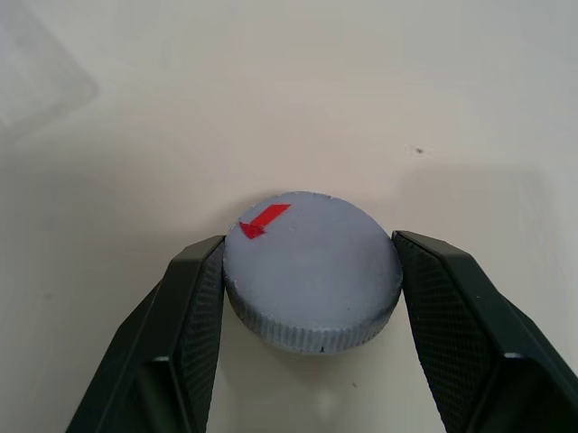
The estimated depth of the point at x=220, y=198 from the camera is 130 millimetres.
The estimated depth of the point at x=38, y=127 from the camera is 144 millimetres.
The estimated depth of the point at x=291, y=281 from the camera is 86 millimetres.
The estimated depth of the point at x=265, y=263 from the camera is 89 millimetres.
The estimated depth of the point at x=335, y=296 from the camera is 84 millimetres.
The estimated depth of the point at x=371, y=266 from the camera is 91 millimetres.
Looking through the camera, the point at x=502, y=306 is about 63 millimetres away.
